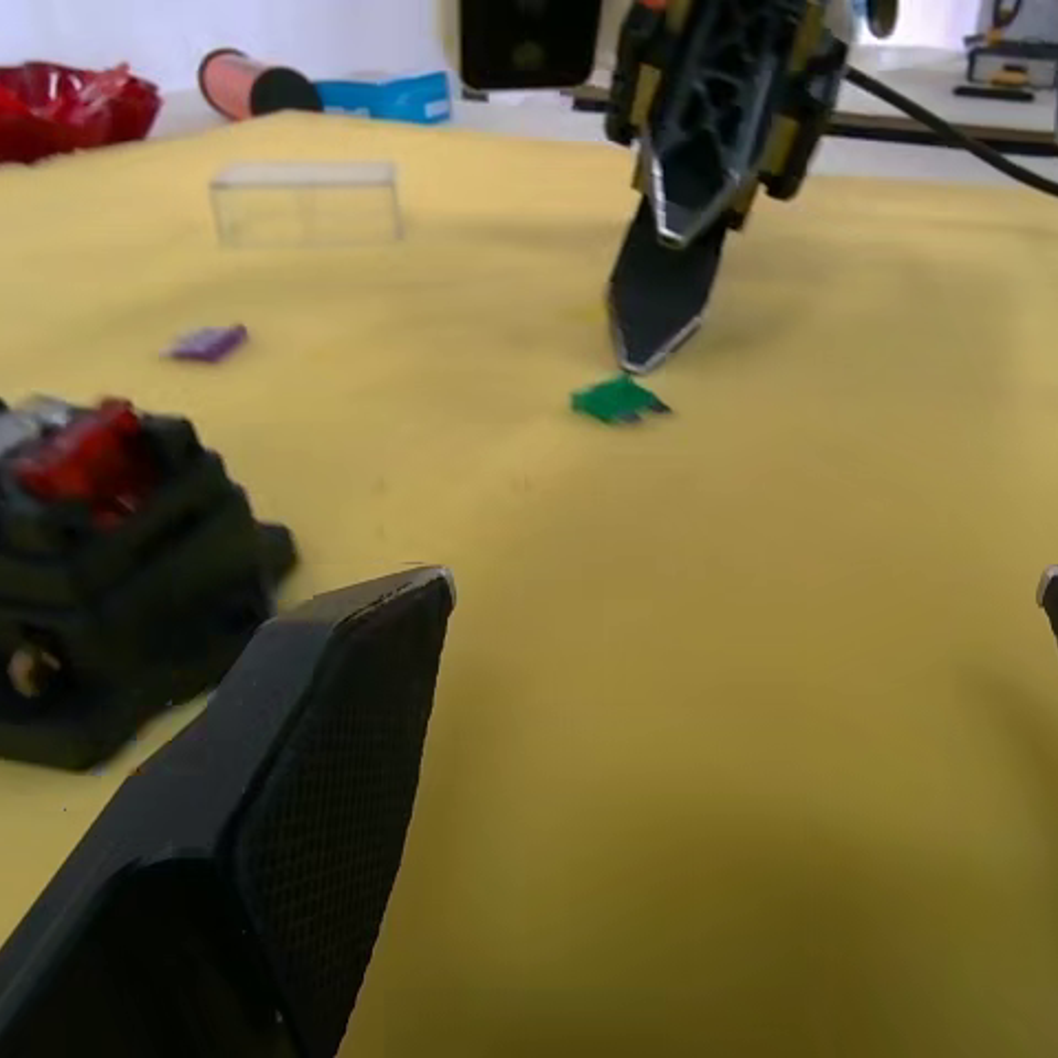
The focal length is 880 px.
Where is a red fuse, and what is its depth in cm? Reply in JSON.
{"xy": [100, 463], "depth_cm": 12.2}
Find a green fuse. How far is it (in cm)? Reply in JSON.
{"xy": [613, 402], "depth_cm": 21.1}
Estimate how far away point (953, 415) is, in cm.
21.4
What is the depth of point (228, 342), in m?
0.239
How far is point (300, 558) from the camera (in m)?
0.158
